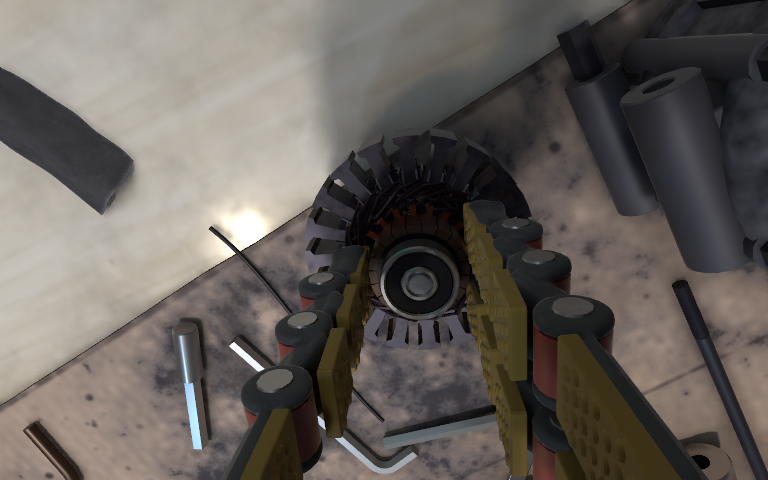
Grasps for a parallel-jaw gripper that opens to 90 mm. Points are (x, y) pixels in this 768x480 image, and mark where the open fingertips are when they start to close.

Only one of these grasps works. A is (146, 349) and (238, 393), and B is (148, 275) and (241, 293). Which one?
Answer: A

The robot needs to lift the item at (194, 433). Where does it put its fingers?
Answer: [[167, 384], [228, 385]]

